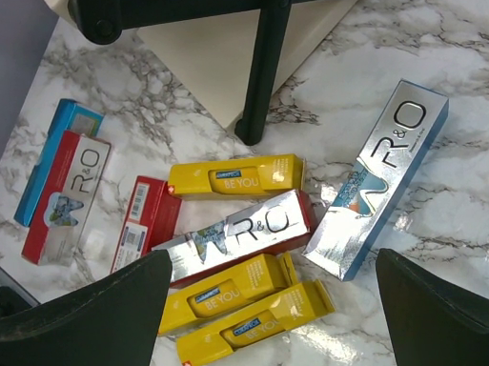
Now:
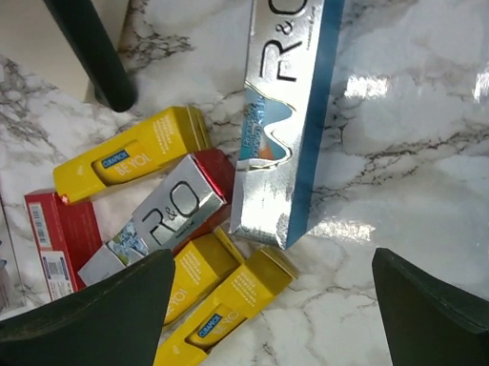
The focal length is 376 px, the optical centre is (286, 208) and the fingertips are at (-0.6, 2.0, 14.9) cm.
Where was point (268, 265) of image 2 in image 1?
[316, 293]
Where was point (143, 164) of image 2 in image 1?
[248, 186]
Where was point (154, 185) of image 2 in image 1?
[244, 205]
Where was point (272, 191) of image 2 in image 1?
[348, 235]
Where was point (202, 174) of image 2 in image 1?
[299, 206]
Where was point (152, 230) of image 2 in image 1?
[238, 233]
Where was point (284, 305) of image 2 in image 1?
[311, 334]
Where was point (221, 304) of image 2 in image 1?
[267, 310]
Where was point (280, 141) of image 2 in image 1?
[369, 202]
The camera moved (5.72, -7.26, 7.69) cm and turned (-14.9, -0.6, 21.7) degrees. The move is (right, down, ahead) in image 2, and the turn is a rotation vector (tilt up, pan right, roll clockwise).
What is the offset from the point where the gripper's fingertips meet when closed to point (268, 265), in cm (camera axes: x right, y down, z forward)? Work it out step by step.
In image 1: (316, 293)
Lens distortion: small
With the camera's turn undone = (316, 293) rotated by (14.9, 0.6, -21.7) degrees = (330, 179)
Parallax in y = 179 - 265 = -86 px
Pixels from centre = 179 - 208 = -29 px
Depth = (focal length * move down - pixels from centre * move ahead) / parallax = (376 * (-7.26) - (-29) * 7.69) / (-86) = (-2729.76 - (-223.01)) / (-86) = -2506.75 / (-86) = 29.1 cm
Right of the camera = (x - centre x) * depth / focal length = (268 - 286) * 29.1 / 376 = -1.4 cm
Down from the camera = (y - centre y) * depth / focal length = (265 - 208) * 29.1 / 376 = 4.4 cm
Offset = (right, down, depth) - fingertips = (-1.4, 4.4, 29.1) - (-0.6, 2.0, 14.9) = (-0.8, 2.4, 14.2) cm
Between the fingers? no
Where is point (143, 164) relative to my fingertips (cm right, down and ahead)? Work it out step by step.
In image 1: (248, 186)
Lens distortion: small
With the camera's turn undone = (248, 186) rotated by (14.9, 0.6, -21.7) degrees = (226, 103)
Parallax in x = 226 - 143 = 83 px
Pixels from centre = 226 - 286 = -60 px
Depth = (focal length * move right - pixels from centre * move ahead) / parallax = (376 * 5.72 - (-60) * 7.69) / 83 = (2150.72 - (-461.4)) / 83 = 2612.12 / 83 = 31.5 cm
Right of the camera = (x - centre x) * depth / focal length = (143 - 286) * 31.5 / 376 = -12.0 cm
Down from the camera = (y - centre y) * depth / focal length = (164 - 208) * 31.5 / 376 = -3.7 cm
Offset = (right, down, depth) - fingertips = (-12.0, -3.7, 31.5) - (-0.6, 2.0, 14.9) = (-11.4, -5.7, 16.6) cm
Between the fingers? no
